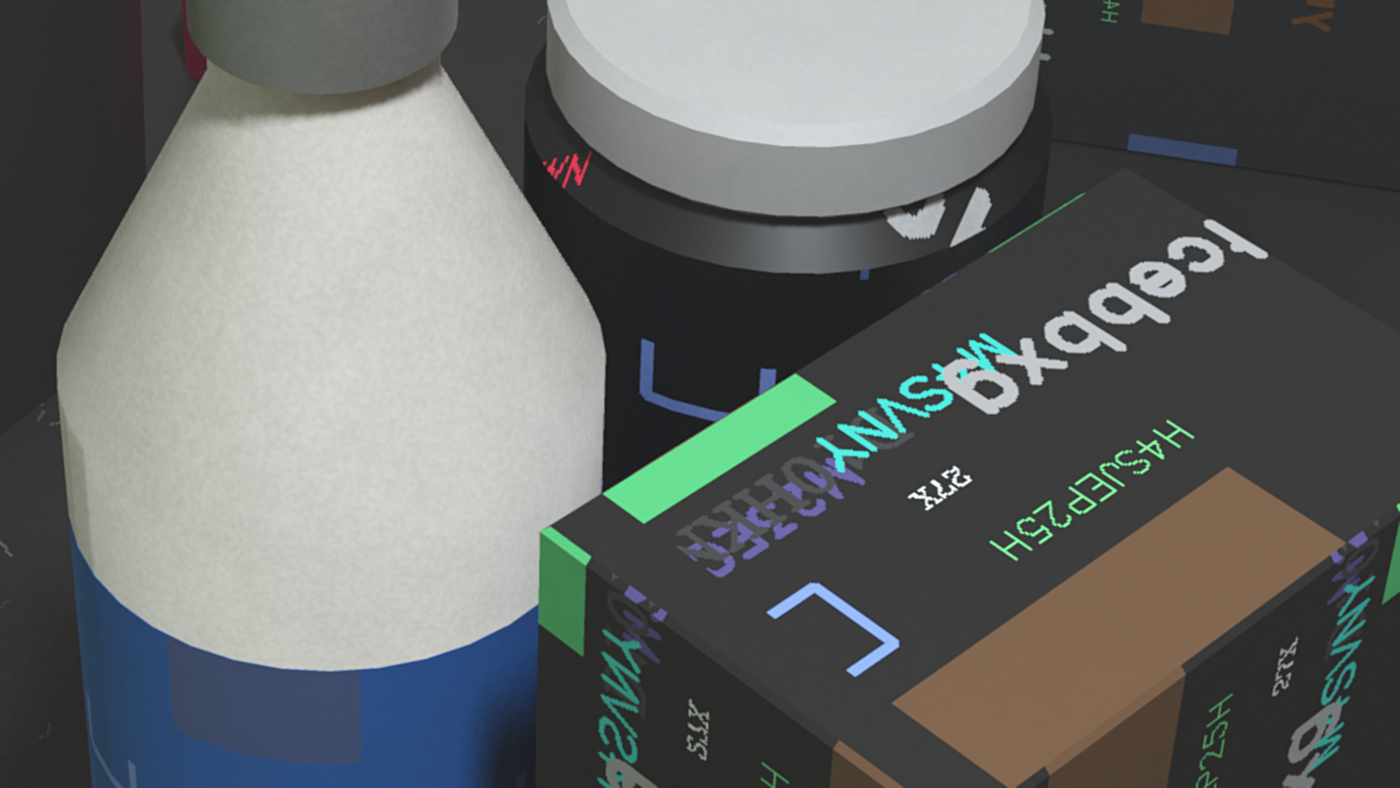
Prompt: Roughly how far is the spot at pixel column 531, row 785 from the spot at pixel column 199, row 66 in the actual scene in metres?
Response: 0.292 m

Prompt: What is the Euclidean distance between the spot at pixel column 57, row 519 and the spot at pixel column 50, row 69 in metres?
Response: 0.076 m

Prompt: What depth would a depth sensor at the camera report for the spot at pixel column 57, row 519 in metres?
Response: 0.652 m

